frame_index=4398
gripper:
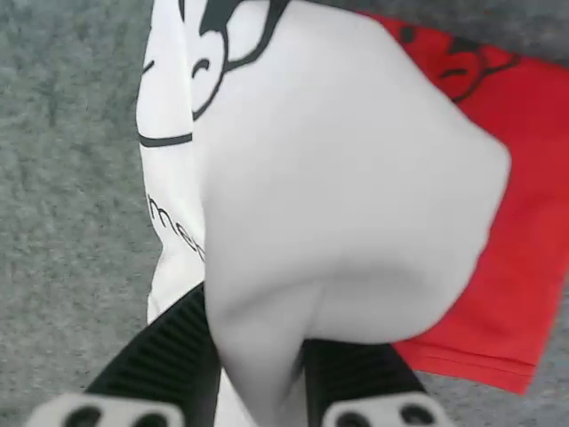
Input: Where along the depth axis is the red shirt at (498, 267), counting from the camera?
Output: 20.6 cm.
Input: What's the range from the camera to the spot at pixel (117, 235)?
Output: 23.0 cm.
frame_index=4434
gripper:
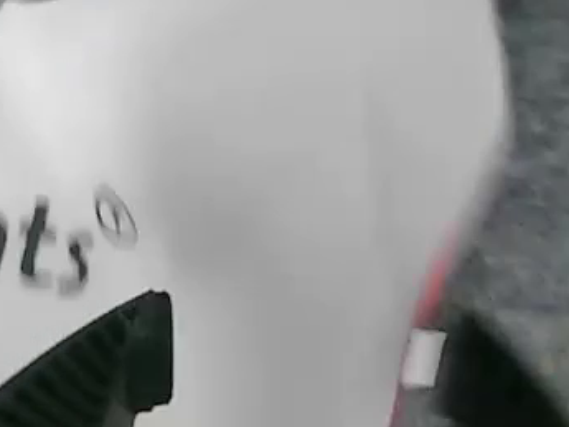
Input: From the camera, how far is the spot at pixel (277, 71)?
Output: 18.1 cm.
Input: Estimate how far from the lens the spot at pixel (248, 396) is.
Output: 18.9 cm.
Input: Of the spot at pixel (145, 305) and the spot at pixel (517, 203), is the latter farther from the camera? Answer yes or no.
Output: Yes.
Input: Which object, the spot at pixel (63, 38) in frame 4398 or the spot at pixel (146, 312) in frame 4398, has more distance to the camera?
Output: The spot at pixel (146, 312) in frame 4398.
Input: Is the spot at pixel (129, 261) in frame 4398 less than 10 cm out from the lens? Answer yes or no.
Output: No.
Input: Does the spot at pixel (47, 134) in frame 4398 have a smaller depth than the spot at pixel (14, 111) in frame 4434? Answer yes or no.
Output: No.
